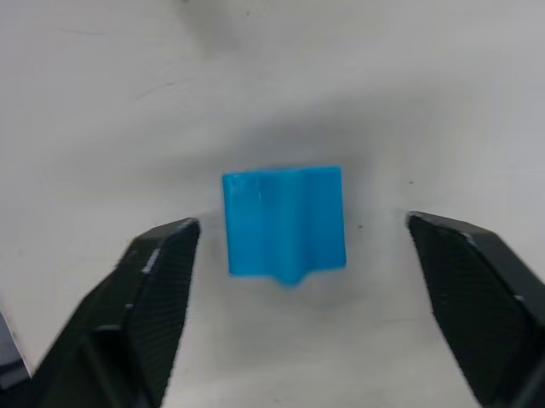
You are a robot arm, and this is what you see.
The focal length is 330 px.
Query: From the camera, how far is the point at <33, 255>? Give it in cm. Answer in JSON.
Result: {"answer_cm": 11.1}
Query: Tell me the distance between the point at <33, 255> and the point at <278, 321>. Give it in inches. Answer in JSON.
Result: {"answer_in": 3.3}
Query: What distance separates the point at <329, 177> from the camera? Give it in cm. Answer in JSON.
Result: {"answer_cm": 9.2}
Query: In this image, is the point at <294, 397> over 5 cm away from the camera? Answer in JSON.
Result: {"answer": true}
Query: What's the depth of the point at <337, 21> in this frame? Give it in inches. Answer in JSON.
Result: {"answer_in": 4.2}
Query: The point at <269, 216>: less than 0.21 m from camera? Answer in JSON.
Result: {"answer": true}
